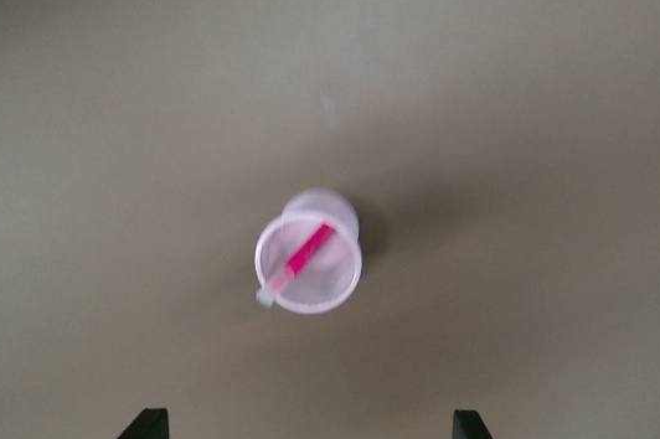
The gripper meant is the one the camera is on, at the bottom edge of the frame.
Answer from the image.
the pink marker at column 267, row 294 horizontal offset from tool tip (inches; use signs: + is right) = -2.1
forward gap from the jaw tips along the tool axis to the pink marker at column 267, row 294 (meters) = 0.241
